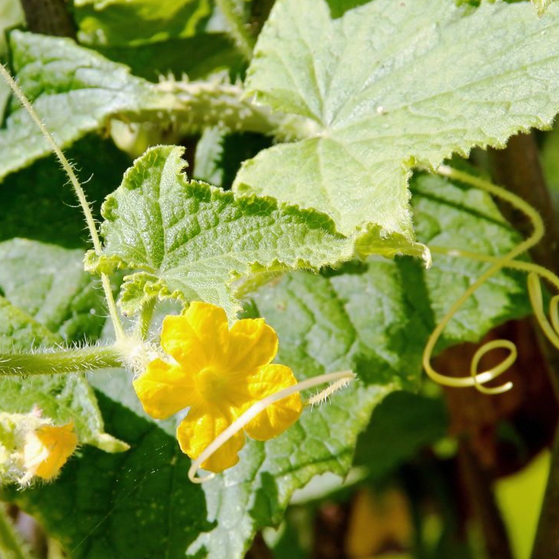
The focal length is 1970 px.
The distance from the curled tendril located at (537, 274) to the green lobed leaf located at (318, 331) is 74 millimeters.
Looking through the camera, the curled tendril located at (537, 274) is about 648 millimeters away.
Out of the spot at pixel (378, 284) and the spot at pixel (24, 434), the one further from the camera is the spot at pixel (378, 284).
The green lobed leaf located at (318, 331) lies at roughly 650 millimeters from the camera.
The distance between the camera and the hairy green stem located at (27, 361) comes out to 573 millimeters.
In this image, the depth of the spot at pixel (250, 246) is roughly 562 millimeters.
The depth of the spot at pixel (303, 49) is 635 millimeters.
